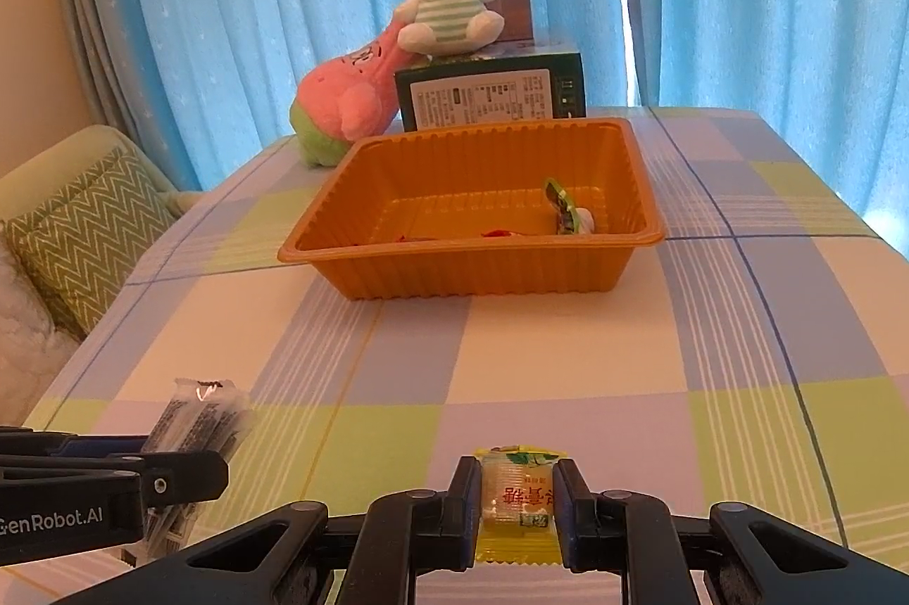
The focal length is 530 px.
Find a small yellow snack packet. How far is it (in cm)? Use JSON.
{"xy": [519, 502], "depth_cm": 12.3}
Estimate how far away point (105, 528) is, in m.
0.099
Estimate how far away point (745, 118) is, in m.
0.667
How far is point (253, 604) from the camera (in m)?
0.056
